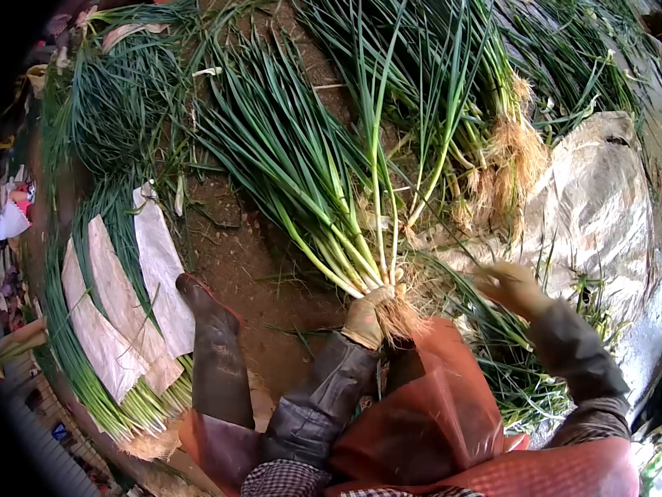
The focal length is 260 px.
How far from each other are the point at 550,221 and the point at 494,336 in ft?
1.09

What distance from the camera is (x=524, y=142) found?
389 millimetres

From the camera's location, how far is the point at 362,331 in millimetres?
372

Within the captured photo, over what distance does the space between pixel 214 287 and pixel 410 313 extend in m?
0.52

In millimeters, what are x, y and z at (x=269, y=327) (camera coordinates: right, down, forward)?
(-166, 206, 641)

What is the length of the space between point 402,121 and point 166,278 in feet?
2.46

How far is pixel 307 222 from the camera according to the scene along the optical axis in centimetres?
48.2

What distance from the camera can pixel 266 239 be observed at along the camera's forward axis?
60.0 centimetres

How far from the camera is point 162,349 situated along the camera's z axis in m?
0.58

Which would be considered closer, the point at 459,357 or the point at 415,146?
the point at 459,357

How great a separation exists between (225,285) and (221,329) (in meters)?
0.13

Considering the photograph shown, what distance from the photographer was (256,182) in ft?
1.80

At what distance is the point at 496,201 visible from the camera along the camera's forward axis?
470mm

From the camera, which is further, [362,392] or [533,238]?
[533,238]

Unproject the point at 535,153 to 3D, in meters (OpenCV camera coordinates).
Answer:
(0.433, -0.212, 0.390)

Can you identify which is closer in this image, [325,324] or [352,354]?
[352,354]

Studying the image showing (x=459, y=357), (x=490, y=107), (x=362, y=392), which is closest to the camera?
(x=459, y=357)

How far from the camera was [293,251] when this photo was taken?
0.58 metres

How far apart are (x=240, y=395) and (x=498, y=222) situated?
0.66 m

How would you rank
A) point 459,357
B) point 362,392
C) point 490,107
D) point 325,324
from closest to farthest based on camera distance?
point 459,357, point 362,392, point 490,107, point 325,324

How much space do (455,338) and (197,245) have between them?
66.1 centimetres

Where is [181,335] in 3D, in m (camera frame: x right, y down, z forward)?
(-0.452, 0.251, 0.633)

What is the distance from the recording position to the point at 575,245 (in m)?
0.44
